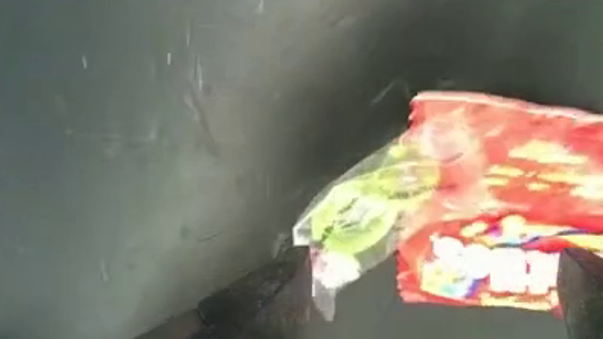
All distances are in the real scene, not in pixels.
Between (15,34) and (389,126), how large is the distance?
0.12 meters

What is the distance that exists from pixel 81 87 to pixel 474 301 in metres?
0.14

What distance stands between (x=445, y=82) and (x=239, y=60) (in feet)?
0.21

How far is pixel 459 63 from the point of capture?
0.15 metres

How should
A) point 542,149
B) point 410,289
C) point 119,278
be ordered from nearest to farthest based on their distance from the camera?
point 542,149
point 410,289
point 119,278

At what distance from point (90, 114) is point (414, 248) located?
0.11 metres

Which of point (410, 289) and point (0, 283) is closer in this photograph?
point (410, 289)

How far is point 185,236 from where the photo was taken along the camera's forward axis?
0.18 meters

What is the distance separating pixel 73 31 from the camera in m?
0.16

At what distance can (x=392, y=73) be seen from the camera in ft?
0.49

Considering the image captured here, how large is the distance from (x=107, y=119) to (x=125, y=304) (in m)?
0.07

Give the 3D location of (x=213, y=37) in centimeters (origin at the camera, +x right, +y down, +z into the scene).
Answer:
(-2.6, -4.0, 15.5)

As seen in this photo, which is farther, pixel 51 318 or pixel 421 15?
pixel 51 318

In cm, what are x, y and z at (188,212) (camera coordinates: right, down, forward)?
(-3.8, 1.5, 17.6)

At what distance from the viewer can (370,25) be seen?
14.7 cm

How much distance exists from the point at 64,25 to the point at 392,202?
0.370 ft

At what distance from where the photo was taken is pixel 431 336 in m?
0.18

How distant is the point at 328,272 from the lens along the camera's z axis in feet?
0.52

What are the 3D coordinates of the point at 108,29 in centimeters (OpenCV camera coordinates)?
(-5.7, -4.2, 15.9)

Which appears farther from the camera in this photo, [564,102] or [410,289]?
[410,289]

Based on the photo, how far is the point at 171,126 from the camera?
0.17 m

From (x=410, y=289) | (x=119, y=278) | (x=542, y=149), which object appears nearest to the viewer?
(x=542, y=149)

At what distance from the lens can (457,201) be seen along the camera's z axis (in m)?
0.14
